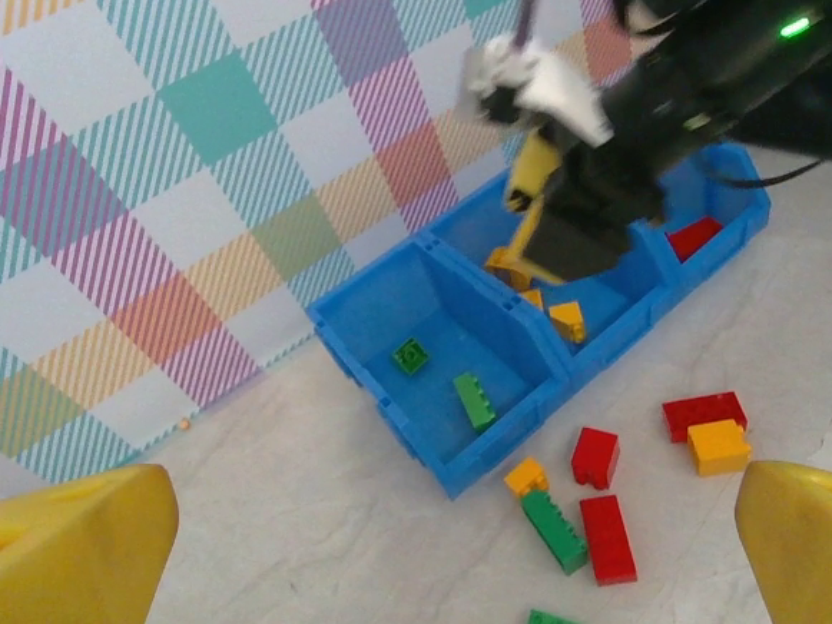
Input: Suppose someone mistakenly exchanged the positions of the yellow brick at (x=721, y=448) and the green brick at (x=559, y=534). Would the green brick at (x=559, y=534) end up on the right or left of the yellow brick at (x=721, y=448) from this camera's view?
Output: right
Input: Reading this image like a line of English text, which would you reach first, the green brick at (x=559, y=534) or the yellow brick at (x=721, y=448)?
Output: the green brick
